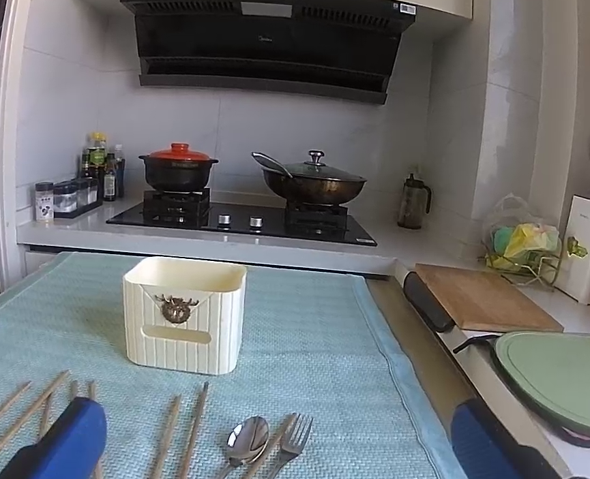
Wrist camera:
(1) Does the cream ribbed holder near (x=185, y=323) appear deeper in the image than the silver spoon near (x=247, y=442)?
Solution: yes
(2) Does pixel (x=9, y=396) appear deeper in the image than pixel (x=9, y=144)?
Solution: no
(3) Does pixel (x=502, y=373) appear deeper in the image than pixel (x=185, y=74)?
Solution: no
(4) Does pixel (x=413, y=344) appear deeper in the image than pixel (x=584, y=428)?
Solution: yes
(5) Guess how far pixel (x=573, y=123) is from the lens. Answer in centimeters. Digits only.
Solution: 87.0
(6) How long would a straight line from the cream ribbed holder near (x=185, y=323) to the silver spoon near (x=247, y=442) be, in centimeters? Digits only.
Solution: 18.5
